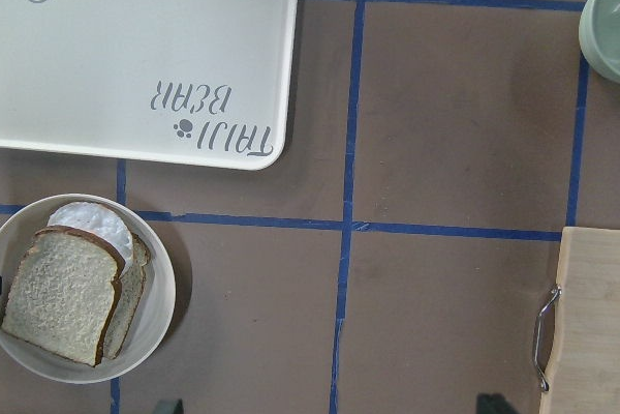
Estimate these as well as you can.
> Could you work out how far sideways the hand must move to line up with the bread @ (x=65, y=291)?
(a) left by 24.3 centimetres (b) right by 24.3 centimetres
(a)
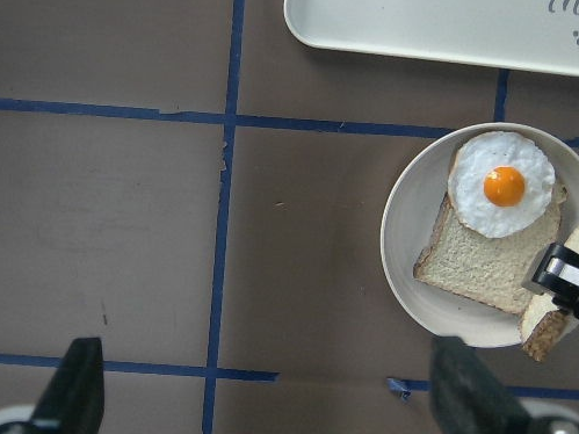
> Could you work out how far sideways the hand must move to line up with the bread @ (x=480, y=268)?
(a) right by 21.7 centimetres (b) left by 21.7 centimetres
(a)
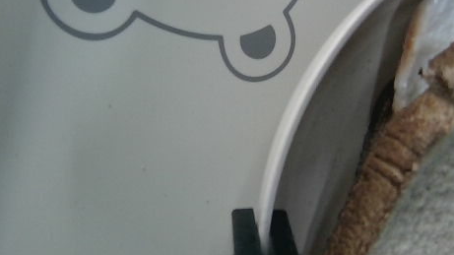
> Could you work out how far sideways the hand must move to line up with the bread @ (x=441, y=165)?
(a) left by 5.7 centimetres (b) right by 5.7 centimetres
(b)
